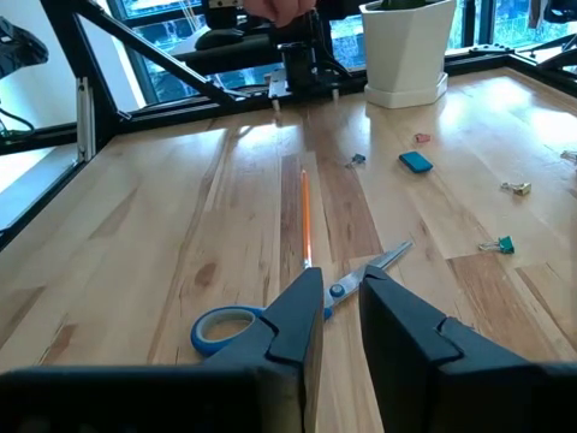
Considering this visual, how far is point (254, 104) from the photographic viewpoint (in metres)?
0.747

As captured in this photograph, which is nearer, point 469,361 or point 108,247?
point 469,361

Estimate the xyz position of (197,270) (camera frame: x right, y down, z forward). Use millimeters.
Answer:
(-82, 49, 361)

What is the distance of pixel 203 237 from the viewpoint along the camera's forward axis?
407 mm

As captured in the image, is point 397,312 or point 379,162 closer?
point 397,312

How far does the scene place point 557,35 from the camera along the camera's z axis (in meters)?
3.309

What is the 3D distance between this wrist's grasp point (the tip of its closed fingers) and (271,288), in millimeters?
221

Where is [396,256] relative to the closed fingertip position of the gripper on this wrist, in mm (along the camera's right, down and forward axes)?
(74, 14, 217)

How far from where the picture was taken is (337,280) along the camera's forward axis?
31.7 cm

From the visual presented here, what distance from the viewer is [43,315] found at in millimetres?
345

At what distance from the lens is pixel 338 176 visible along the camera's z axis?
1.539ft

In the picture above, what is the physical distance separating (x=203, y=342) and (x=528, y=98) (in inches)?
22.58

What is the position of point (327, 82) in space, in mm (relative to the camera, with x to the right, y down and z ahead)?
(73, -248, 725)

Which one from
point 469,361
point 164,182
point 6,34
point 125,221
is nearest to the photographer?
point 469,361

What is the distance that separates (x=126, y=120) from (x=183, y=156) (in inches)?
9.09

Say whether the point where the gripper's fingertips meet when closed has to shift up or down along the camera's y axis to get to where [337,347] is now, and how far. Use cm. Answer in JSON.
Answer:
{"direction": "down", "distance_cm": 6.8}

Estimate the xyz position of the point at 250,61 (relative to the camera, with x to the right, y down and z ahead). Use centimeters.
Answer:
(-10.1, -41.7, 106.8)

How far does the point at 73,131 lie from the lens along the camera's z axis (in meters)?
0.761

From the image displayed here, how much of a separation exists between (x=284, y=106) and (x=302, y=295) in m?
0.689

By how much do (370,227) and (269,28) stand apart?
443mm

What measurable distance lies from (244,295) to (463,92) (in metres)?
0.526

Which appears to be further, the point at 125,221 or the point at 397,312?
the point at 125,221

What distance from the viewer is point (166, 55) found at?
0.711 metres

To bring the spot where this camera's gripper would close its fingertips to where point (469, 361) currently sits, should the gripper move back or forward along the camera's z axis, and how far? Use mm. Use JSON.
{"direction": "back", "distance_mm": 51}

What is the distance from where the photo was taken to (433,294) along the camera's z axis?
28.5 centimetres

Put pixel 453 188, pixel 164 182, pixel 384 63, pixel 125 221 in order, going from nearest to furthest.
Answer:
pixel 453 188 < pixel 125 221 < pixel 164 182 < pixel 384 63

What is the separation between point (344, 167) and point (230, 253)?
0.191 metres
